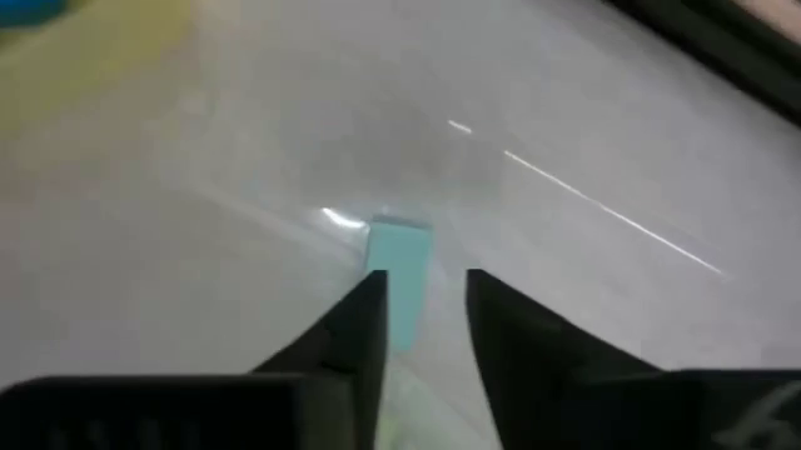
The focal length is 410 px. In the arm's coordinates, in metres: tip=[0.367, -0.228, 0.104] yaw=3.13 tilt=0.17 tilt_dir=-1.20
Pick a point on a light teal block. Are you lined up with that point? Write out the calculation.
Light teal block: at (398, 243)
Going straight down, the gripper lands at: (431, 216)
Error right in the image ≈ -0.017 m
Error up in the image ≈ -0.011 m
Image right, in the arm's axes = (cos(yaw), sin(yaw)) = (cos(3.13), sin(3.13)) = (-1.000, 0.012)
Image up, in the arm's axes = (-sin(yaw), cos(yaw)) = (-0.012, -1.000)
Move = error right × image right + error up × image up = -0.017 × (-1.000, 0.012) + (-0.011) × (-0.012, -1.000) = (0.017, 0.011) m
Target = tip + move = (0.367, -0.228) + (0.017, 0.011) = (0.384, -0.217) m
Distance to move = √(0.017² + 0.011²) = 0.02025 m
Lined up (within 0.02 m)? 0.02025 ≥ 0.02, so no
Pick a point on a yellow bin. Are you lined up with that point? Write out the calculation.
Yellow bin: at (70, 55)
Going straight down, the gripper lands at: (431, 216)
Error right in the image ≈ -0.176 m
Error up in the image ≈ 0.081 m
Image right, in the arm's axes = (cos(yaw), sin(yaw)) = (cos(3.13), sin(3.13)) = (-1.000, 0.012)
Image up, in the arm's axes = (-sin(yaw), cos(yaw)) = (-0.012, -1.000)
Move = error right × image right + error up × image up = -0.176 × (-1.000, 0.012) + 0.081 × (-0.012, -1.000) = (0.175, -0.083) m
Target = tip + move = (0.367, -0.228) + (0.175, -0.083) = (0.542, -0.311) m
Distance to move = √(0.175² + (-0.083)²) = 0.194 m
Lined up (within 0.02 m)? 0.194 ≥ 0.02, so no
